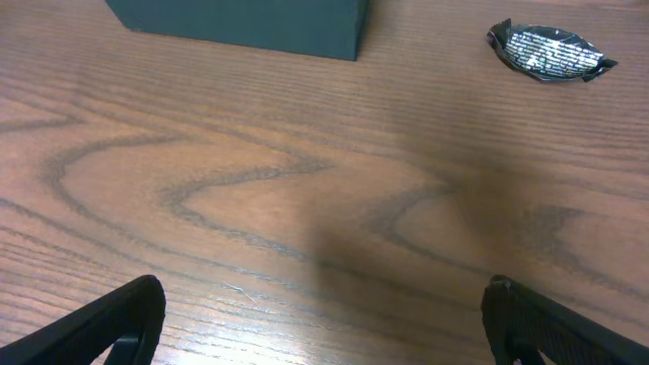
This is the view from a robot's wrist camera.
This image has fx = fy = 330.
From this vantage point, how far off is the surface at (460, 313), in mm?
184 mm
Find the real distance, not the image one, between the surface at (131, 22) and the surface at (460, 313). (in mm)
324 mm
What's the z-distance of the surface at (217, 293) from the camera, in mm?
196 mm
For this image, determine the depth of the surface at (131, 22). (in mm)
269 mm
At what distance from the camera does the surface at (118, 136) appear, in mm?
242 mm
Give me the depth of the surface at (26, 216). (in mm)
222 mm
